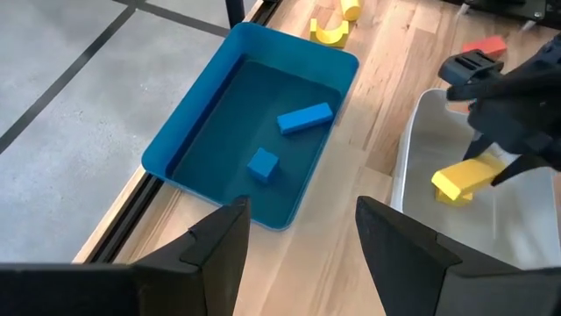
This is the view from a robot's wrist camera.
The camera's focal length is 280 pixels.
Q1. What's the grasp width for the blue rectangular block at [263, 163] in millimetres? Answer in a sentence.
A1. The estimated width of the blue rectangular block at [263, 163] is 32mm.

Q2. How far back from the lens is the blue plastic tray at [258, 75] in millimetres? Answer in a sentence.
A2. Along the camera's viewing axis, the blue plastic tray at [258, 75] is 446mm out.

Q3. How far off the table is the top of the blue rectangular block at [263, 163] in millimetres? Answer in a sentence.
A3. The top of the blue rectangular block at [263, 163] is 34mm above the table.

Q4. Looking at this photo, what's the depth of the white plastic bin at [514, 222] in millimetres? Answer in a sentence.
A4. The camera sees the white plastic bin at [514, 222] at a depth of 318mm.

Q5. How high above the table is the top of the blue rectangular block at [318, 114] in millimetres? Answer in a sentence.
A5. The top of the blue rectangular block at [318, 114] is 18mm above the table.

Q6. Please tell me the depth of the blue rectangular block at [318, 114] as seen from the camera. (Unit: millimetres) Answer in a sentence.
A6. The camera sees the blue rectangular block at [318, 114] at a depth of 397mm.

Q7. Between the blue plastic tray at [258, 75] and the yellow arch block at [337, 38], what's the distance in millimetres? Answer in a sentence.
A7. Going straight from the blue plastic tray at [258, 75] to the yellow arch block at [337, 38] covers 142mm.

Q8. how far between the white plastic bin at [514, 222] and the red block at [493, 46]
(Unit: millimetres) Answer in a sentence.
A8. From the white plastic bin at [514, 222] to the red block at [493, 46] it is 293mm.

